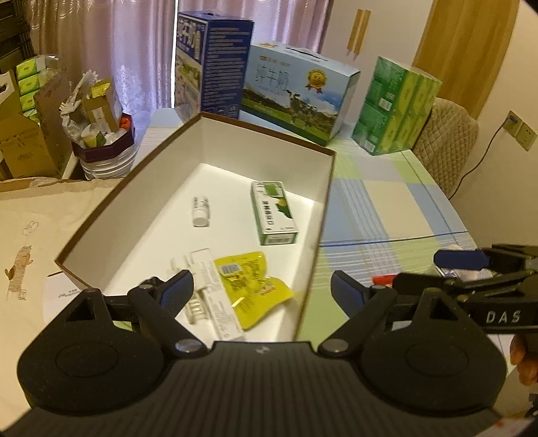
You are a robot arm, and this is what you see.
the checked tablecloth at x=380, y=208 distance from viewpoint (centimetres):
50
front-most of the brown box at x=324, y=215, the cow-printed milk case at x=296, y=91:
brown box
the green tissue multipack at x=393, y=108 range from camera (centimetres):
53
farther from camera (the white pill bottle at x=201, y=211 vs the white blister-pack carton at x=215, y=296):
white pill bottle
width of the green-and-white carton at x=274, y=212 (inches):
2
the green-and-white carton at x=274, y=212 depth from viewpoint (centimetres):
40
